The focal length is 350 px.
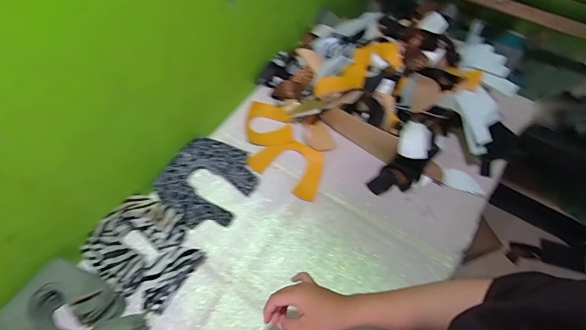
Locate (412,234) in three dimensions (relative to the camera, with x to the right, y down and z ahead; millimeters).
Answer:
(247, 143, 712)

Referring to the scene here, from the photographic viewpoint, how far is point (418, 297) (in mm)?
459

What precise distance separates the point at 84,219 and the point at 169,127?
24.0 centimetres

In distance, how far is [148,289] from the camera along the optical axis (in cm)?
60.2

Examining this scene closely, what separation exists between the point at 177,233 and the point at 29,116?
1.062 ft

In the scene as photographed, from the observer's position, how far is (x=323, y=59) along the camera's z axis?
0.891 metres

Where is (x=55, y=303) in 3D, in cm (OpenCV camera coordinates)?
(-43.9, 25.5, 63.8)

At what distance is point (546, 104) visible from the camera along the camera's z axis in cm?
98.7

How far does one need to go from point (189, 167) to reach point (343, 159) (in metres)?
0.350

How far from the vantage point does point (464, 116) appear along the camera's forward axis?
737 millimetres

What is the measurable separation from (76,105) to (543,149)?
1181 millimetres

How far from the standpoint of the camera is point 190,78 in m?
0.707

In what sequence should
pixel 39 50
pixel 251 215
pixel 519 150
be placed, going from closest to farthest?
pixel 39 50 → pixel 251 215 → pixel 519 150

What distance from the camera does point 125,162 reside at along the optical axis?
2.226ft

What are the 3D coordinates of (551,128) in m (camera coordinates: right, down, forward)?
(0.730, -0.104, 0.976)

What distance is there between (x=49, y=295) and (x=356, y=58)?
79.3 centimetres

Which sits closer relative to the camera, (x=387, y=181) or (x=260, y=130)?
(x=387, y=181)

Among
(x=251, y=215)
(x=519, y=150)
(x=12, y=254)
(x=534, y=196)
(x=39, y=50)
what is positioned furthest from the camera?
(x=534, y=196)

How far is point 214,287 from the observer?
66.0cm

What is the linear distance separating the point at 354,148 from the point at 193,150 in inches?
14.69

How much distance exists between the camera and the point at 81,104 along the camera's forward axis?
51.3cm
